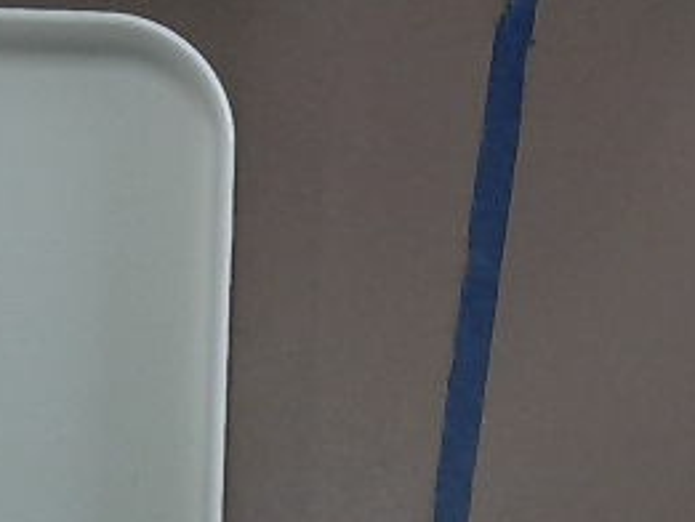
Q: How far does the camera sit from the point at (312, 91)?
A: 13.0 in
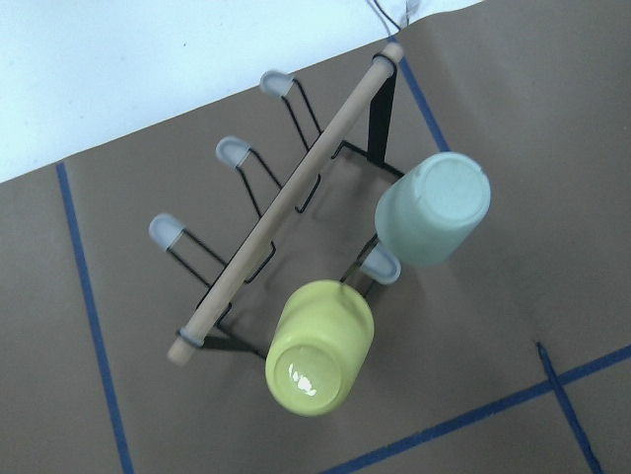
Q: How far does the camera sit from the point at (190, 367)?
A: 17.8 in
